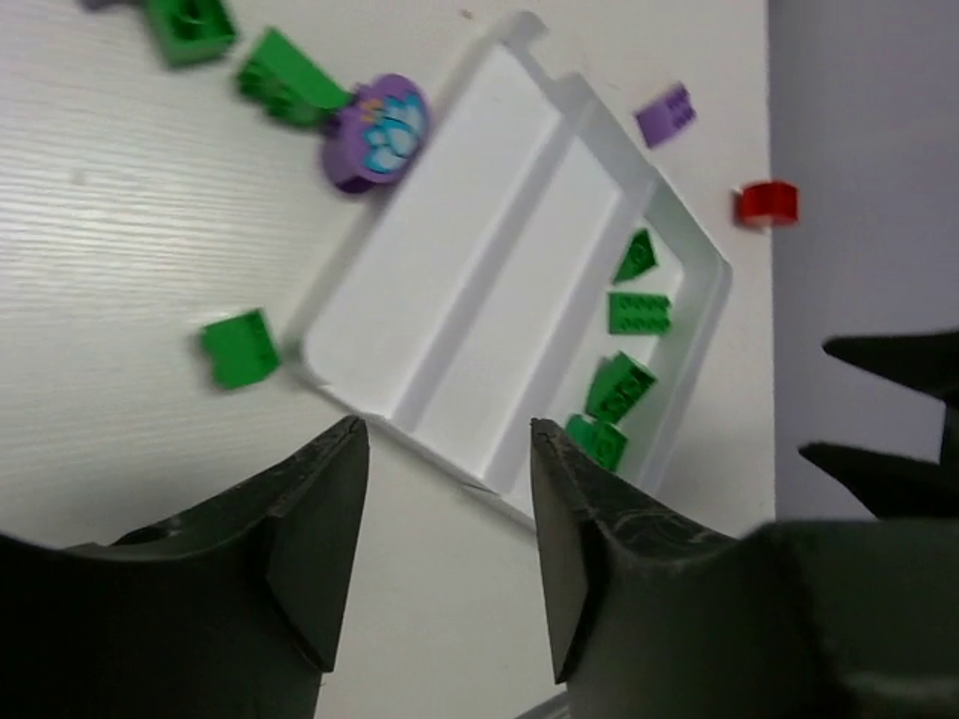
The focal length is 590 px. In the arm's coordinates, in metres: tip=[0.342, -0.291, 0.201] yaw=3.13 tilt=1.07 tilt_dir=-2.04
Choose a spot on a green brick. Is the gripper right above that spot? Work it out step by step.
Green brick: at (241, 349)
Where the gripper would land: (228, 403)
Error right in the image ~ -0.003 m
Error up in the image ~ 0.026 m
Image right, in the arm's axes = (cos(yaw), sin(yaw)) = (cos(3.13), sin(3.13)) = (-1.000, 0.012)
Image up, in the arm's axes = (-sin(yaw), cos(yaw)) = (-0.012, -1.000)
Move = error right * image right + error up * image up = -0.003 * (-1.000, 0.012) + 0.026 * (-0.012, -1.000) = (0.003, -0.026) m
Target = tip + move = (0.342, -0.291) + (0.003, -0.026) = (0.345, -0.317) m
Length of the move = sqrt(0.003**2 + (-0.026)**2) = 0.026 m
Lined up (within 0.02 m)? 0.026 >= 0.02, so no
